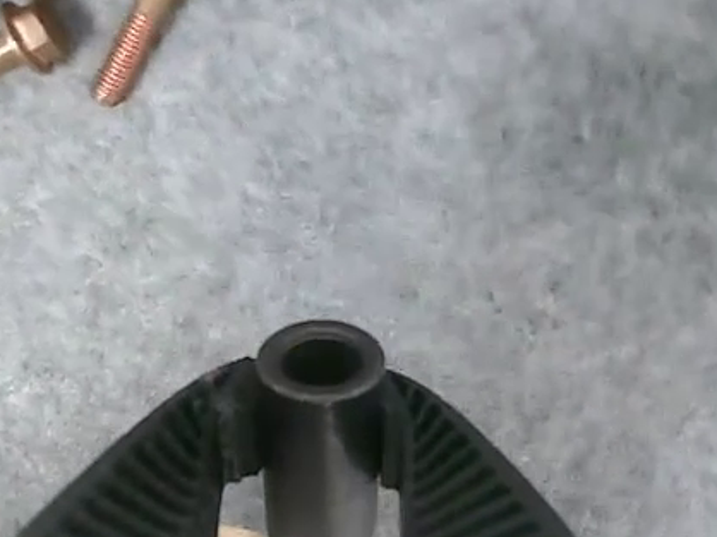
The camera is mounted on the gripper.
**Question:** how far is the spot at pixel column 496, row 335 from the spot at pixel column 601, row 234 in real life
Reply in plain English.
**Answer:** approx 0.045 m

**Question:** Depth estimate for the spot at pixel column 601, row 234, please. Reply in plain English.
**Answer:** The spot at pixel column 601, row 234 sits about 0.240 m away.

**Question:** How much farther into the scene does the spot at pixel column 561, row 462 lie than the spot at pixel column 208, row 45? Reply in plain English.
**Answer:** Roughly 0.037 m farther from the camera.

